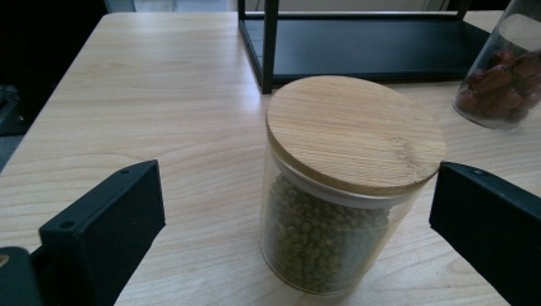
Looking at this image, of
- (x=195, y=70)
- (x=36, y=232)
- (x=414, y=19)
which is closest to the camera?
(x=36, y=232)

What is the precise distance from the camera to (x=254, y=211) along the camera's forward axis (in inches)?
6.99

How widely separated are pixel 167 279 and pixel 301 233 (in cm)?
7.9

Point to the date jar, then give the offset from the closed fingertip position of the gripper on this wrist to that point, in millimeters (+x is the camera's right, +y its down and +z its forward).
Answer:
[504, 83], offset (195, -68, 127)

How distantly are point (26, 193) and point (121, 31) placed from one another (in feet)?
0.94

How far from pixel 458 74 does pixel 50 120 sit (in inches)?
16.62

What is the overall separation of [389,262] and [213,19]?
421 mm

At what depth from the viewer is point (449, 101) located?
0.966ft

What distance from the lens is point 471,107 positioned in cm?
26.6

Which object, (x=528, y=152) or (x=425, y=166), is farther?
(x=528, y=152)

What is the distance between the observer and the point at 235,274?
0.482ft

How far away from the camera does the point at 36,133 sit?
0.713 ft

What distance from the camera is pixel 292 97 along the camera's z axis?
4.59 inches

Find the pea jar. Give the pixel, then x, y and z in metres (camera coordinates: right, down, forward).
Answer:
[345,191], at (0.024, 0.012, 0.088)

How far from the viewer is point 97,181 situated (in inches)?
7.33

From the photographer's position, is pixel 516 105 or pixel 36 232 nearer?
pixel 36 232

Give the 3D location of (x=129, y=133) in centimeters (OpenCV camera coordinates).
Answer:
(-11.5, -1.6, 22.4)

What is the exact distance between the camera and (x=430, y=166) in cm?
9.3

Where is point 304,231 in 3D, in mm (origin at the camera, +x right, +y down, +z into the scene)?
(14, 31, 111)
